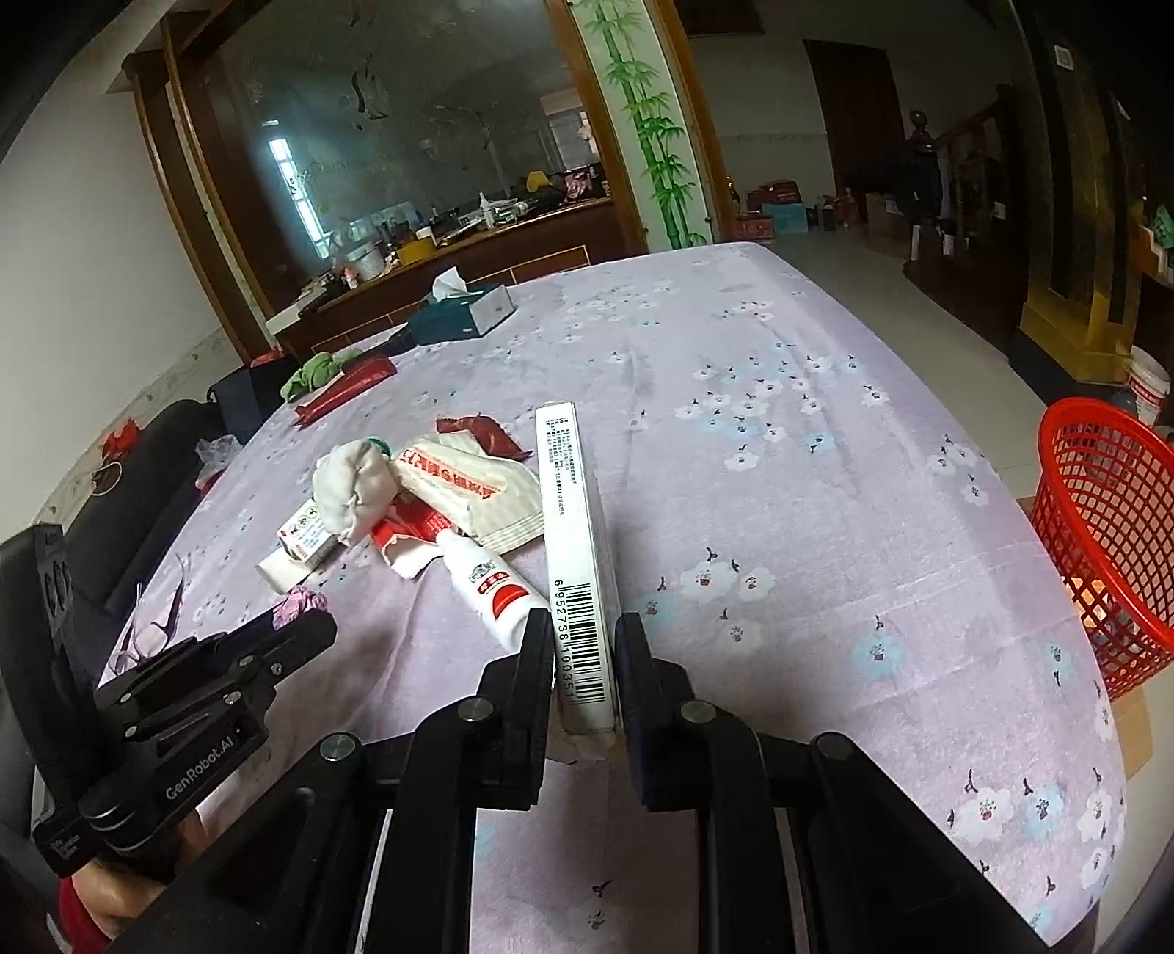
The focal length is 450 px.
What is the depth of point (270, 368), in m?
1.200
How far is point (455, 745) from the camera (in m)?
0.069
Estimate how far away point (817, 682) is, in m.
0.153
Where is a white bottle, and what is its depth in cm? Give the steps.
Location: (486, 581)
Opposite edges: (466, 602), (508, 566)
Apparent size = √((508 - 466)² + (602 - 566)²) = 55 px
Actual size ≈ 2.7 cm
Distance = focal length · actual size / apparent size = 450 · 2.7 / 55 = 22.1 cm
